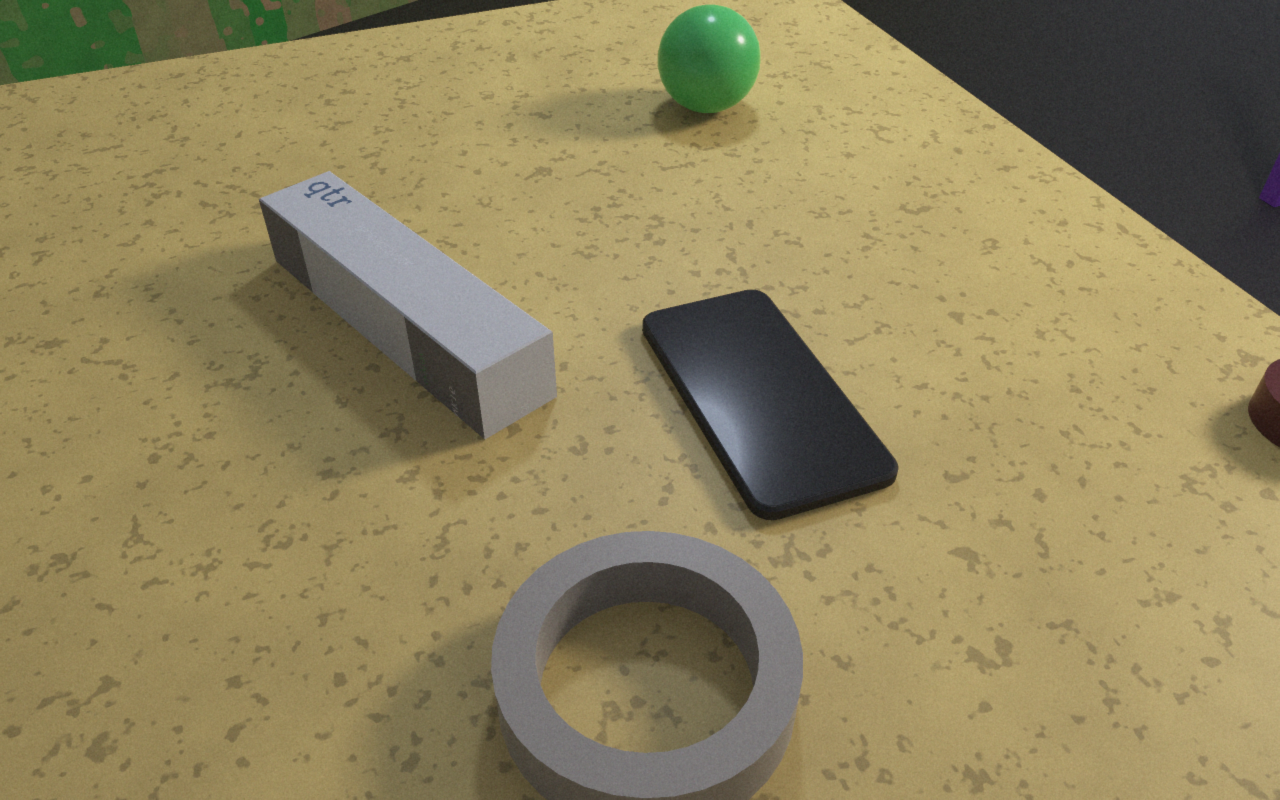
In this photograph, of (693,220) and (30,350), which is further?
(693,220)

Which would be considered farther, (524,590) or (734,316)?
(734,316)

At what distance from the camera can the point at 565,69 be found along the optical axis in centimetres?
74.2

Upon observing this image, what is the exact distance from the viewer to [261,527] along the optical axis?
0.428 m

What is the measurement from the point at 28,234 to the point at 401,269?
25.0 centimetres

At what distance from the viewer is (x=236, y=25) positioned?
2.810 metres

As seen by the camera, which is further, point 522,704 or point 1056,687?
point 1056,687

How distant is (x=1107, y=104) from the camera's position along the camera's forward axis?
265.9 cm

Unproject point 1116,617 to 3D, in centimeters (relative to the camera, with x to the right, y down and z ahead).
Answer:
(18.0, 8.2, 39.6)

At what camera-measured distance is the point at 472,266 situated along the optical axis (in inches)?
22.20

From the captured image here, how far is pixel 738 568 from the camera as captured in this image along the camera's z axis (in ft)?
1.254

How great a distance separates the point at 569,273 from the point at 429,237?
8.7 centimetres

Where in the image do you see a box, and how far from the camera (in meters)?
(413, 303), 0.473 meters

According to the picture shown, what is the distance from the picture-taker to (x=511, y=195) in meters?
0.617

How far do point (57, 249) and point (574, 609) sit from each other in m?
0.386

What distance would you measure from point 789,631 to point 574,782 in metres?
0.091

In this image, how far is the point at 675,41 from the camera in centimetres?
65.3

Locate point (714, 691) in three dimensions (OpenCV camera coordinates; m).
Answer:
(0.026, 0.104, 0.372)
